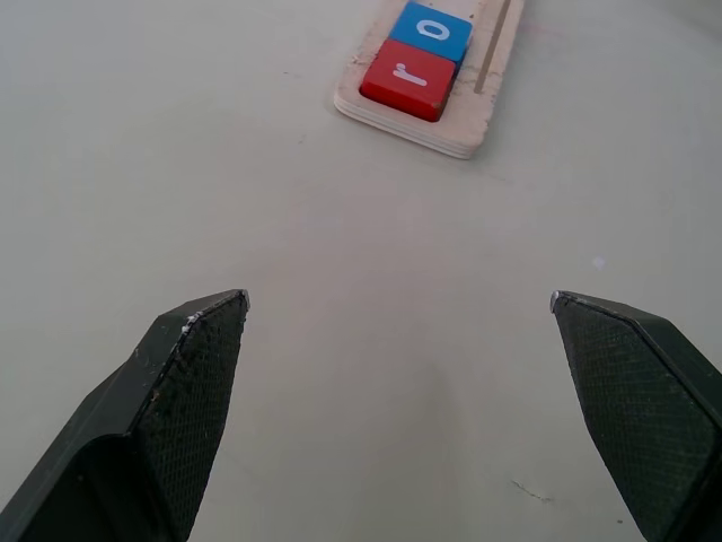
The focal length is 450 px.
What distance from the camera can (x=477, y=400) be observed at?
121 millimetres

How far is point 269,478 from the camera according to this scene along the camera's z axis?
87mm

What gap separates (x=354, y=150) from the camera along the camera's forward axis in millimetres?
161

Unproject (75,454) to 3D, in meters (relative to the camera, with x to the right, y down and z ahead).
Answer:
(-0.035, 0.023, 0.053)

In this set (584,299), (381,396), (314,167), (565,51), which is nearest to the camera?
(584,299)

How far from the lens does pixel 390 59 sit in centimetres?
17.4

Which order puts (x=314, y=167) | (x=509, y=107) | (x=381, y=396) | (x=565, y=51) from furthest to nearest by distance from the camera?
(x=565, y=51) > (x=509, y=107) > (x=314, y=167) > (x=381, y=396)

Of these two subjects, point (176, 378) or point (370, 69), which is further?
point (370, 69)

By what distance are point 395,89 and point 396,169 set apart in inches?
1.29

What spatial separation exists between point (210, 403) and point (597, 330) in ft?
0.238

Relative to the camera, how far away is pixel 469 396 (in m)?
0.121

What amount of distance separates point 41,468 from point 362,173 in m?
0.125

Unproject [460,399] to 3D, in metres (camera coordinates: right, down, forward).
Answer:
(0.028, 0.035, 0.121)

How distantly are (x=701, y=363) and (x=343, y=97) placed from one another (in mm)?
143

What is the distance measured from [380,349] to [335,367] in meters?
0.014

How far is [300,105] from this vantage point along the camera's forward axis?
6.58 inches

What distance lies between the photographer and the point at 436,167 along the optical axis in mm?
162

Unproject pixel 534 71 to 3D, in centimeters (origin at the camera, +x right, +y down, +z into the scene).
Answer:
(7.8, -9.0, 19.8)

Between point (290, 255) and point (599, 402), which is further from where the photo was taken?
point (290, 255)

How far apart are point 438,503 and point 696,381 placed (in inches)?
2.63

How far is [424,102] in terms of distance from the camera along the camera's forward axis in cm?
16.6

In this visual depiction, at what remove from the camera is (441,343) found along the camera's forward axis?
0.128 metres

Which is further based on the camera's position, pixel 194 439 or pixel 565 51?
pixel 565 51
